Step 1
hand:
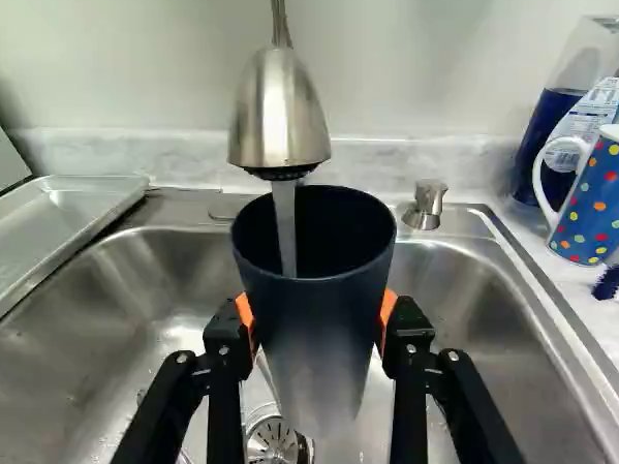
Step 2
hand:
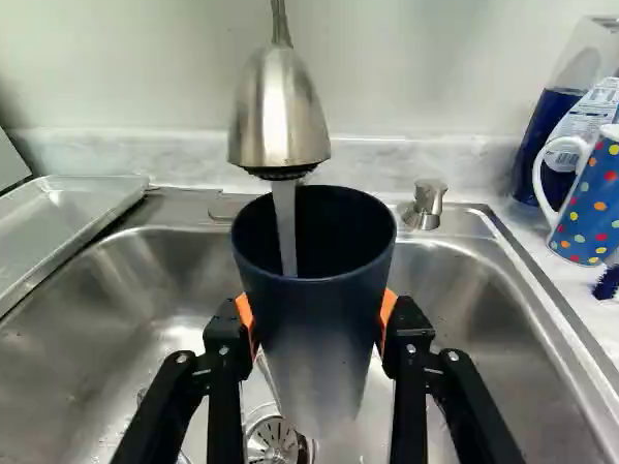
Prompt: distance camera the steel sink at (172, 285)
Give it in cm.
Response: About 40.8 centimetres.

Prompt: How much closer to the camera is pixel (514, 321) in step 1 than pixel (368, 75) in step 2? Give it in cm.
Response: 11.0 centimetres.

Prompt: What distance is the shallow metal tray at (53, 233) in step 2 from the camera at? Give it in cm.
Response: About 36.1 centimetres.

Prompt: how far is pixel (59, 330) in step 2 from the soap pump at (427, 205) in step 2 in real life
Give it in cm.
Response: About 47.8 centimetres.

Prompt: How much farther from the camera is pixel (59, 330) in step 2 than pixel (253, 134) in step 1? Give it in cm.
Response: 16.9 centimetres.

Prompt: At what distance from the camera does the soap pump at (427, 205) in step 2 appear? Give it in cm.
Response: About 33.0 centimetres.

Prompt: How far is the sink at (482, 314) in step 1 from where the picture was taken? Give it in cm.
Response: About 29.0 centimetres.

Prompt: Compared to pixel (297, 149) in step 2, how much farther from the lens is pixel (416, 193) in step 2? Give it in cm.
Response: About 22.6 centimetres.

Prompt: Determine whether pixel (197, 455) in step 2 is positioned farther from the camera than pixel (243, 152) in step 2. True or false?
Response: True.

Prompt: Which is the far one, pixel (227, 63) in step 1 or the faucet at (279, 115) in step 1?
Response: Pixel (227, 63) in step 1.

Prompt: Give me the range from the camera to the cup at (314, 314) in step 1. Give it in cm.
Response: About 9.9 centimetres.

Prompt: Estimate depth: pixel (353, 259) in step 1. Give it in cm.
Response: About 16.4 centimetres.

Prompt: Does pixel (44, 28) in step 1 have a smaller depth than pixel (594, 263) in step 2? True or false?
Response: False.

